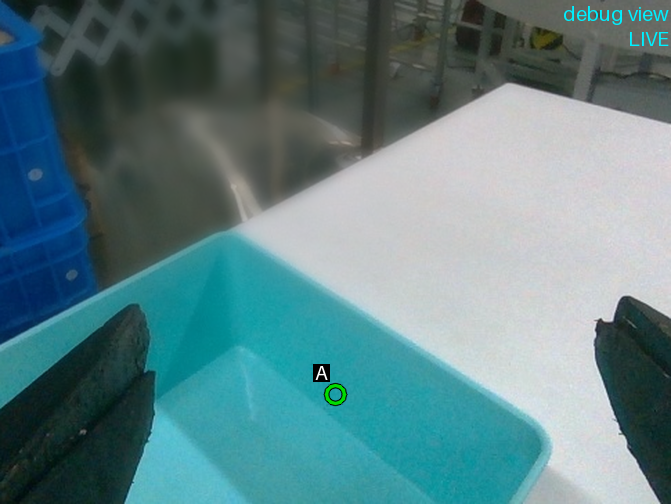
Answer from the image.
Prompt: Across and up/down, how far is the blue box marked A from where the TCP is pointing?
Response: 5 mm left; 224 mm down

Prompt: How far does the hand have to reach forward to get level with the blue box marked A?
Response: 163 mm

